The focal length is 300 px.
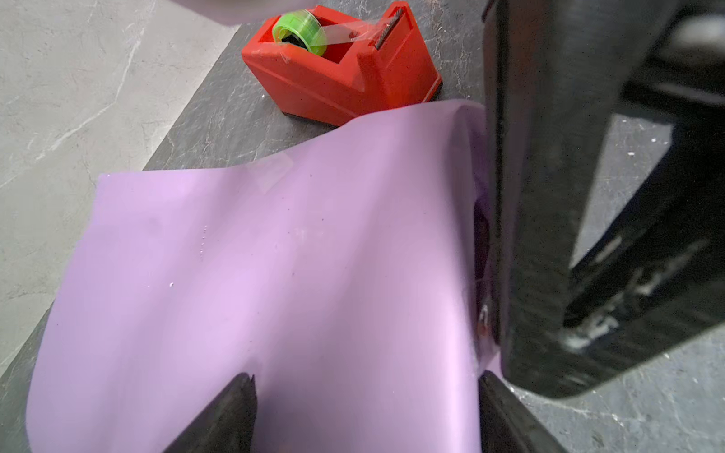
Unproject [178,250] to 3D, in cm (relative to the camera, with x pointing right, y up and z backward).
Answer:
(-8.9, -1.1, -14.7)

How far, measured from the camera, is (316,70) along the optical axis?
0.701 feet

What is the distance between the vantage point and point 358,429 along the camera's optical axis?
0.076 meters

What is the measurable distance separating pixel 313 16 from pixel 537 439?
257 mm

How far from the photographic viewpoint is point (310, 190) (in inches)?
4.92

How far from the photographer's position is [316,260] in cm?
10.6

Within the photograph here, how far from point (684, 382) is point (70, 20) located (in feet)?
1.908

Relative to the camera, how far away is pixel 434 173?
96 mm

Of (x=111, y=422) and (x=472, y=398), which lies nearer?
(x=472, y=398)

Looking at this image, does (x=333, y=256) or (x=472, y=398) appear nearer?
(x=472, y=398)

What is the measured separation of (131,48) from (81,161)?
0.499 ft

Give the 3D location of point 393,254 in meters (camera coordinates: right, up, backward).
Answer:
(0.009, -0.008, -0.091)

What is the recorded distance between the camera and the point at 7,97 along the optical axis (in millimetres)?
314

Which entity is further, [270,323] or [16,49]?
[16,49]

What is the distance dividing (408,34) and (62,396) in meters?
0.256

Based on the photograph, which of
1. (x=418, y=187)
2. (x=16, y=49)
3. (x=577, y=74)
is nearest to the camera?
(x=577, y=74)

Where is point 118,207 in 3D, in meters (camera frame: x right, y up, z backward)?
(-0.144, 0.010, -0.179)

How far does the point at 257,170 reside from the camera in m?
0.148

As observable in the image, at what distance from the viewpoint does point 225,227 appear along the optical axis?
0.462 feet

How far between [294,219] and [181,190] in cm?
8.6

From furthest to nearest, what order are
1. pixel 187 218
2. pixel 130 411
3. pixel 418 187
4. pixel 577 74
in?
pixel 187 218 > pixel 130 411 > pixel 418 187 > pixel 577 74

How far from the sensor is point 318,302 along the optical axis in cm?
9.8

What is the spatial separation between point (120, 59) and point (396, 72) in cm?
40.0
